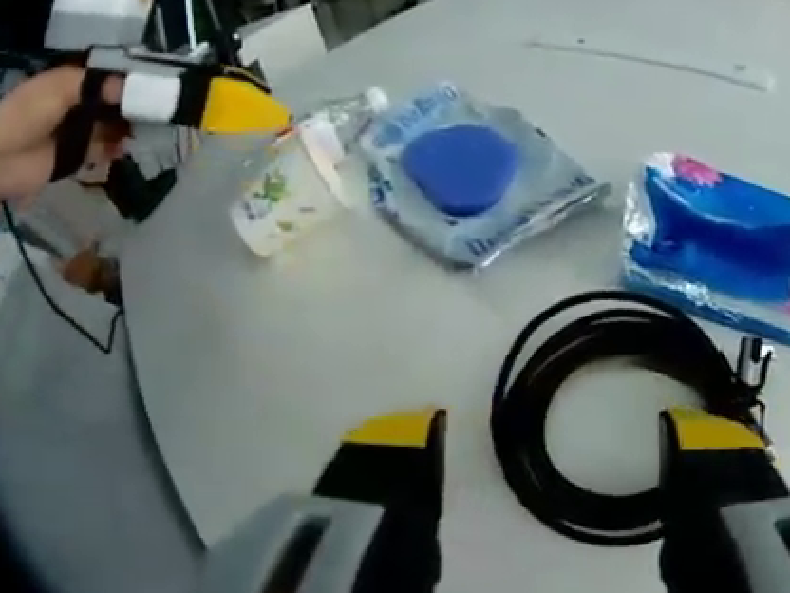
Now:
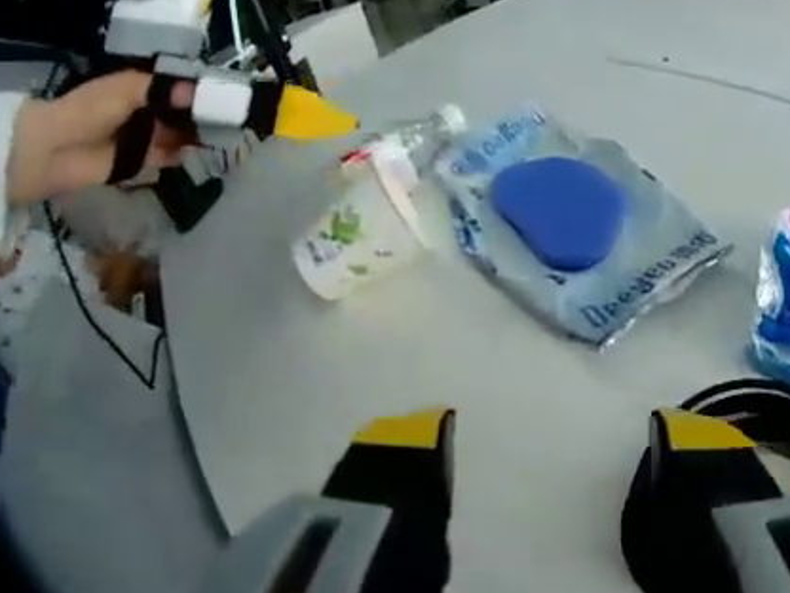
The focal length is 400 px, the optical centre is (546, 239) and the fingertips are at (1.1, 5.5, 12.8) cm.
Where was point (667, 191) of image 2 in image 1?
[555, 145]
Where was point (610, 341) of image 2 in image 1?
[484, 264]
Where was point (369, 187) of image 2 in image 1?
[296, 154]
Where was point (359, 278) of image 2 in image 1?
[287, 234]
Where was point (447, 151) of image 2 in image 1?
[370, 127]
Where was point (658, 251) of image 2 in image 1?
[541, 194]
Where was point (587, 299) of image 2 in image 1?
[473, 235]
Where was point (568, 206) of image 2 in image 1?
[467, 163]
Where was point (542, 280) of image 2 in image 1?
[437, 223]
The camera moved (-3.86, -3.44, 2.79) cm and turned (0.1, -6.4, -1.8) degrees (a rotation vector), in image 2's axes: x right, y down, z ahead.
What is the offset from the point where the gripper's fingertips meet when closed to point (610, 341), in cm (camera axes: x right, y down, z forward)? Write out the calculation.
Same point in image 1: (484, 264)
Lens distortion: small
Corrected for the turn = (484, 264) rotated by (-0.1, 6.4, 1.8) degrees = (528, 263)
Parallax in x = 528 - 610 = -82 px
Pixels from centre = 528 - 546 = -18 px
Depth = (focal length * move right - pixels from centre * move ahead) / parallax = (400 * (-3.86) - (-18) * 2.79) / (-82) = (-1544 - (-50.22)) / (-82) = -1493.78 / (-82) = 18.2 cm
Right of the camera ~ 3.0 cm
Down from the camera ~ 4.8 cm
From the fingertips = (right, down, depth) - fingertips = (3.0, 4.8, 18.2) - (1.1, 5.5, 12.8) = (1.9, -0.7, 5.4) cm
Between the fingers? no
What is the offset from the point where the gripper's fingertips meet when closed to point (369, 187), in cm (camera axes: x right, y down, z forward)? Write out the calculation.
Same point in image 1: (296, 154)
Lens distortion: too large to triangulate
Estimated depth ~ 22.3 cm
Right of the camera ~ -10.7 cm
Down from the camera ~ -3.1 cm
From the fingertips = (right, down, depth) - fingertips = (-10.7, -3.1, 22.3) - (1.1, 5.5, 12.8) = (-11.8, -8.6, 9.5) cm
Between the fingers? no
